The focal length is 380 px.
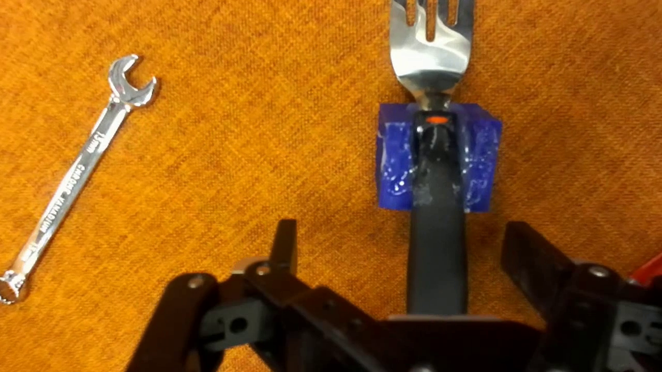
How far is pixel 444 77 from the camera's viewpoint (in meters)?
0.189

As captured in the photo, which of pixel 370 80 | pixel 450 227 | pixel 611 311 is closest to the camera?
pixel 611 311

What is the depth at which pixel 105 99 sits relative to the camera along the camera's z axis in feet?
0.687

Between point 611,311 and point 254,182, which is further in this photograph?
point 254,182

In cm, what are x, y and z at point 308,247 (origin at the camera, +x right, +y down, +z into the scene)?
(-1.3, 3.3, 21.3)

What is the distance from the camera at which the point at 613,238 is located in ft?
0.684

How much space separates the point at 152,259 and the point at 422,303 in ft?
0.505

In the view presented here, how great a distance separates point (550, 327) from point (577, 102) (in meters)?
0.160

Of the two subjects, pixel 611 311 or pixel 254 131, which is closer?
pixel 611 311

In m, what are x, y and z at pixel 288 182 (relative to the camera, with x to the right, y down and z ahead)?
(-0.024, -0.003, 0.210)

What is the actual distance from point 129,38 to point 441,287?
202 mm

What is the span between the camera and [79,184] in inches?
8.41

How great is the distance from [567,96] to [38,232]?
0.303 metres

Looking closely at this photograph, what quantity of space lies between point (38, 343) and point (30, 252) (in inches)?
2.33

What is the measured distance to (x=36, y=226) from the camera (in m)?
0.221

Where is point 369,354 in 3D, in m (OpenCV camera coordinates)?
(0.007, 0.033, 0.074)

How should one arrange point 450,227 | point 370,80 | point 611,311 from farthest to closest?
point 370,80 → point 450,227 → point 611,311

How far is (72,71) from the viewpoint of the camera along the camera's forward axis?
208 mm

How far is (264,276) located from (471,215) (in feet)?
0.450

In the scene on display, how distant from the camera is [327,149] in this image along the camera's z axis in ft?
0.678

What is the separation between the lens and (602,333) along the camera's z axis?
0.275 feet

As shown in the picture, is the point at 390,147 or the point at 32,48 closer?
the point at 390,147

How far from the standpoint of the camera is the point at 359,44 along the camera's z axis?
0.656ft
